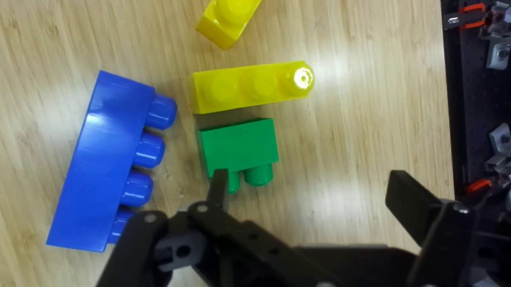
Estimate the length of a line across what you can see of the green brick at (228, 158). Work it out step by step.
Actual span: about 6.3 cm
Edges: (202, 164), (277, 149)
Span in the image = sqrt((277 - 202)^2 + (164 - 149)^2) = 76 px
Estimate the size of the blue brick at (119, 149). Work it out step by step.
Actual span: about 12.7 cm
Edges: (87, 250), (141, 83)
Span in the image = sqrt((141 - 87)^2 + (250 - 83)^2) = 176 px
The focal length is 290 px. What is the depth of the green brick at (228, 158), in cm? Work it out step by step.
Depth = focal length * actual span / span in the image = 290 * 6.3 / 76 = 24.0 cm
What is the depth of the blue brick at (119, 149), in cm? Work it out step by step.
Depth = focal length * actual span / span in the image = 290 * 12.7 / 176 = 20.9 cm
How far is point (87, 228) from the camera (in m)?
0.210
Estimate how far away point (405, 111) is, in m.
0.331
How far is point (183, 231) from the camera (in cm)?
11.1
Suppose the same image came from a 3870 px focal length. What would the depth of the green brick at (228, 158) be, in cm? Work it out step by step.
Depth = focal length * actual span / span in the image = 3870 * 6.3 / 76 = 320.8 cm
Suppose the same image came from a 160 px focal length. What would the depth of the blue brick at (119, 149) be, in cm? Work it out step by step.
Depth = focal length * actual span / span in the image = 160 * 12.7 / 176 = 11.5 cm
